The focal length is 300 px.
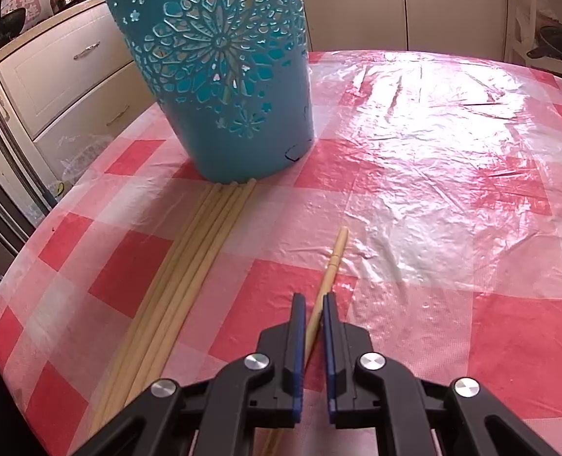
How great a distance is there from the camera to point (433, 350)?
102mm

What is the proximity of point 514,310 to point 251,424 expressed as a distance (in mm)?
117

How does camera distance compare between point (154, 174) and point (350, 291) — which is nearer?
point (350, 291)

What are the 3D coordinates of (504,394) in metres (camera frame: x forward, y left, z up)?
(0.079, -0.084, -0.066)

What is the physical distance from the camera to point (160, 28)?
0.391ft

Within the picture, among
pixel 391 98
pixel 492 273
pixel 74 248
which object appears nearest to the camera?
pixel 492 273

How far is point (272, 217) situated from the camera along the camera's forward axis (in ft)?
0.585

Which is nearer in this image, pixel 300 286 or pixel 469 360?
pixel 469 360

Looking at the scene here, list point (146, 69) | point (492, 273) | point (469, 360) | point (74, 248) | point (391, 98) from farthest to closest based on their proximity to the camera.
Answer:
point (391, 98)
point (74, 248)
point (146, 69)
point (492, 273)
point (469, 360)

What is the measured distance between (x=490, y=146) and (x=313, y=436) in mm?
214

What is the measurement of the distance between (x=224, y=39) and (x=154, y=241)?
0.132 m

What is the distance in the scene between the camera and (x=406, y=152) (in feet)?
0.623

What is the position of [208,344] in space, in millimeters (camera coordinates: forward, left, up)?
(131, 35, -54)

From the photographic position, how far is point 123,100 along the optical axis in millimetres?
1118

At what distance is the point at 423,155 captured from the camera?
18.4 cm

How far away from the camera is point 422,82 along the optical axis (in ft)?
0.841

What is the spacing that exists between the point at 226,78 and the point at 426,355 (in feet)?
0.541

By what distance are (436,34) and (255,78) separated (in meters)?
1.041

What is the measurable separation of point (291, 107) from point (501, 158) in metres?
0.149

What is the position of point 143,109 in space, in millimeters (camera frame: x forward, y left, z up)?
(1240, 661, 553)

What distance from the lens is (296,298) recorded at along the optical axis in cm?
12.0

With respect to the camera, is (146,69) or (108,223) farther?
(108,223)

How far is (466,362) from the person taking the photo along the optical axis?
0.309 feet
